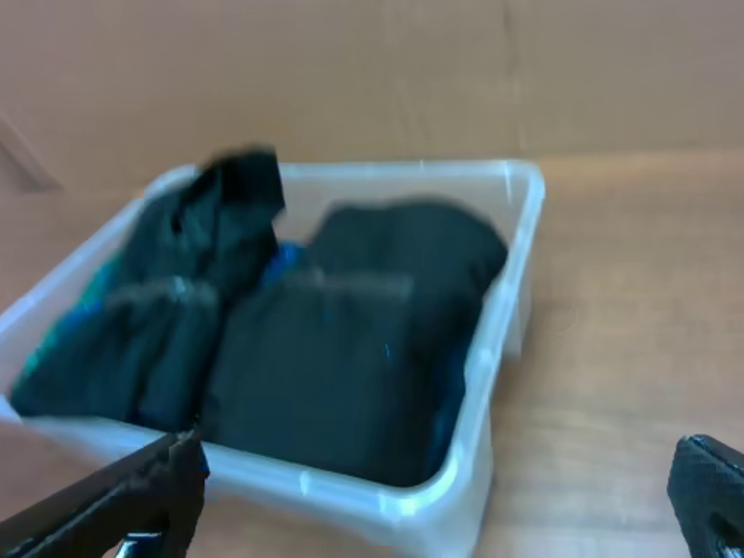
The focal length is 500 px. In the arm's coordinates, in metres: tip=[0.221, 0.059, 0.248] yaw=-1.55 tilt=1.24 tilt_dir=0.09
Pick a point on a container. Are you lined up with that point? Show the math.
Container: pixel (422, 520)
Going straight down, the gripper lands: below the image
Offset right in the image ≈ -0.033 m
Offset up in the image ≈ 0.042 m
Image right, in the arm's axes = (cos(yaw), sin(yaw)) = (cos(-1.55), sin(-1.55)) = (0.021, -1.000)
Image up, in the arm's axes = (-sin(yaw), cos(yaw)) = (1.000, 0.021)
Move = offset right * image right + offset up * image up = -0.033 * (0.021, -1.000) + 0.042 * (1.000, 0.021) = (0.041, 0.034) m
Goal = tip + move = (0.221, 0.059) + (0.041, 0.034) = (0.262, 0.093) m
Length of the move = sqrt(0.041^2 + 0.034^2) = 0.053 m
Lined up (within 0.02 m)? 0.053 >= 0.02, so no
